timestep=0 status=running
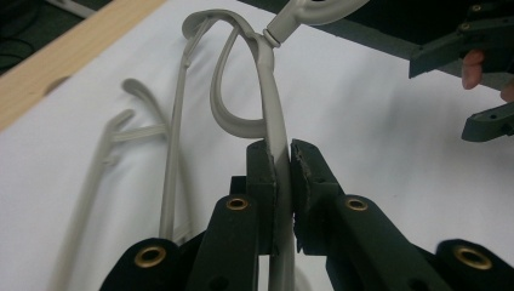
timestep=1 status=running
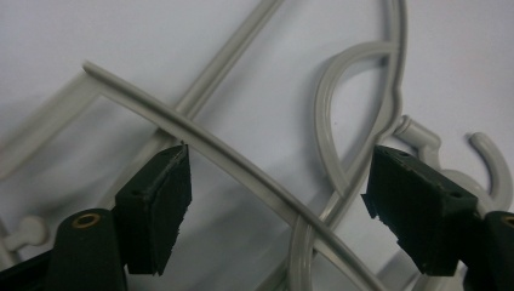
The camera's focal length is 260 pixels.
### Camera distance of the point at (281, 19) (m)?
0.189

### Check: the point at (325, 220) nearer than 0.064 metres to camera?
no

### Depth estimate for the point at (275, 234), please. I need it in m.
0.128

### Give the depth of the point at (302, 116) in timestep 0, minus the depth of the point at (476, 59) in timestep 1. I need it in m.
0.088

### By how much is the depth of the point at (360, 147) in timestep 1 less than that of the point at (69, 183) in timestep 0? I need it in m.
0.090

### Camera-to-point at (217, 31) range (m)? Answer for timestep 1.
0.174

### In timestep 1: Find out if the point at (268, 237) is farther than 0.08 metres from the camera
yes

